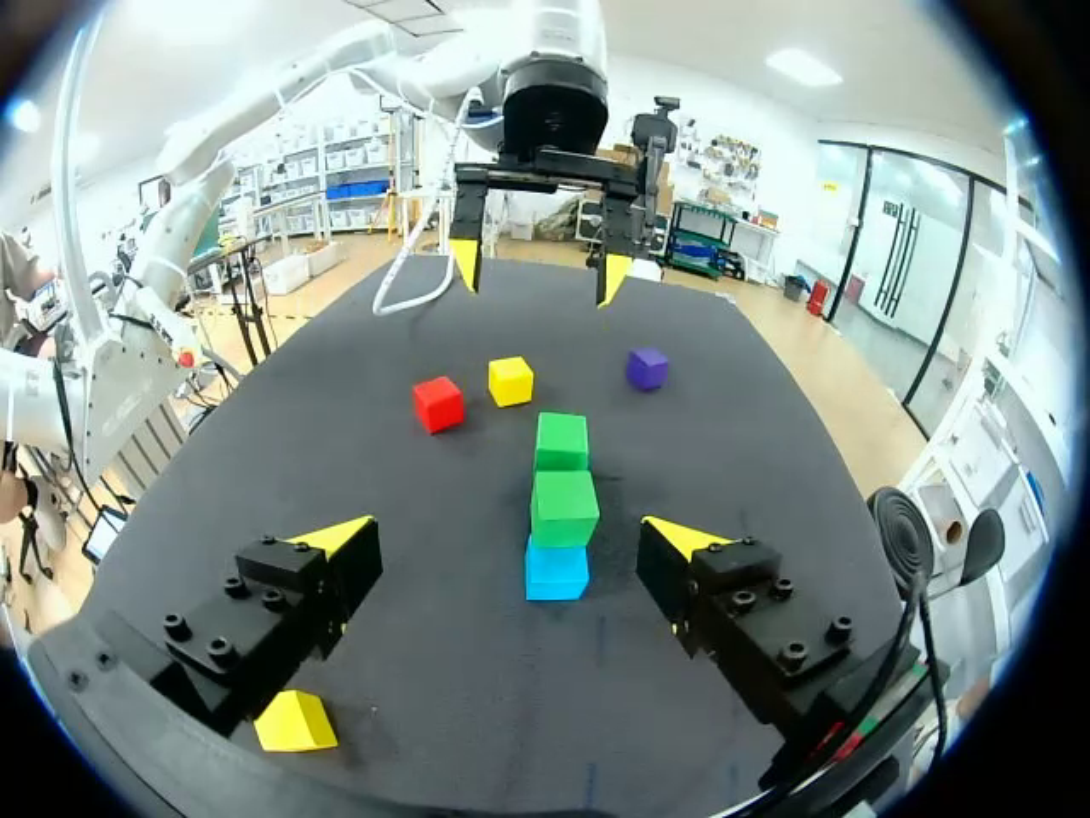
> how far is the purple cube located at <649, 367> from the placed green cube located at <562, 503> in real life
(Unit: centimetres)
21.2 centimetres.
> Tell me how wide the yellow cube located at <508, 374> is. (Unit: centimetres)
3.7 centimetres.
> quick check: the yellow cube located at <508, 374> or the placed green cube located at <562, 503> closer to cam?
The placed green cube.
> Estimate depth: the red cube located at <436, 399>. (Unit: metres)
0.271 metres.
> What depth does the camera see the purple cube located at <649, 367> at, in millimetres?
335 millimetres.
